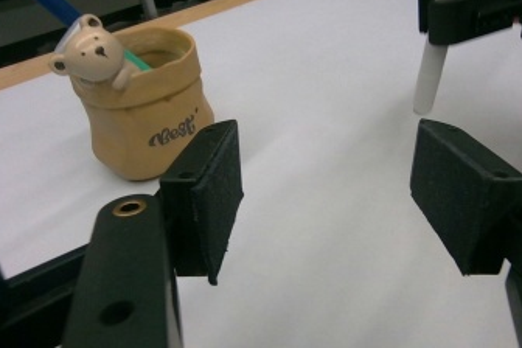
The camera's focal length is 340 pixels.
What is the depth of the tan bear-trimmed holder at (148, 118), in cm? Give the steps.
True size: about 7.1 cm
Opposite edges: (89, 119), (201, 84)
Size in the image = sqrt((201 - 89)^2 + (119 - 84)^2) = 117 px
Depth = focal length * true size / size in the image = 340 * 7.1 / 117 = 20.6 cm
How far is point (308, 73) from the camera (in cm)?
34.5
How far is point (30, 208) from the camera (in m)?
0.22
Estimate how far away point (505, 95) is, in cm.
31.6
